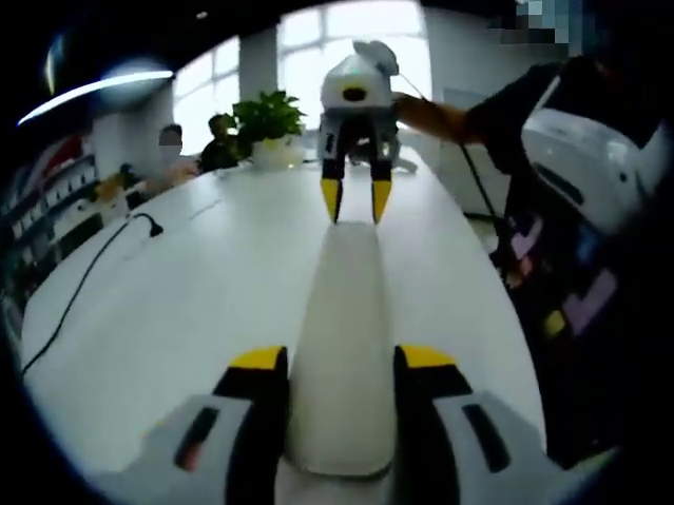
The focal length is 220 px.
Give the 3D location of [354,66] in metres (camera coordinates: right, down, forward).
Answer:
(0.016, -0.177, 0.155)

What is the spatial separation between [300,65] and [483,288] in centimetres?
280.4

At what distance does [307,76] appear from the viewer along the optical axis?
190.4 centimetres

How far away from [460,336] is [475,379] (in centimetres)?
3.9

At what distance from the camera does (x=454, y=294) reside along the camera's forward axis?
0.597 feet

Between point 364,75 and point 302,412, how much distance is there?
0.252 m

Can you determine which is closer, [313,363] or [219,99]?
[313,363]

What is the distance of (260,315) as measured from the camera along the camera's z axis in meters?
0.176

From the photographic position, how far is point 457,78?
147.6 cm

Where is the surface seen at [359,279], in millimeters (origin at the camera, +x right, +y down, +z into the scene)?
(16, 20, 161)

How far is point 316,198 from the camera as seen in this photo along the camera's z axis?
0.445 m

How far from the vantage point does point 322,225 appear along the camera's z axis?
32.9 cm

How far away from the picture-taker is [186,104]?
2.323m

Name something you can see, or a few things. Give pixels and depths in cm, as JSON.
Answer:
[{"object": "cutlery case", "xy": [345, 348], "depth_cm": 11.2}, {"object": "potted plant", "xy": [270, 118], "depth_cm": 78.0}, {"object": "white worktop", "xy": [189, 285], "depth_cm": 21.3}]

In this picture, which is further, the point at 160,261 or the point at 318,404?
the point at 160,261

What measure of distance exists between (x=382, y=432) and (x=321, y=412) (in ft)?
0.094

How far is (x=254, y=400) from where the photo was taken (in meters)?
0.062

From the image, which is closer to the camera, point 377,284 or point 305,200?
point 377,284
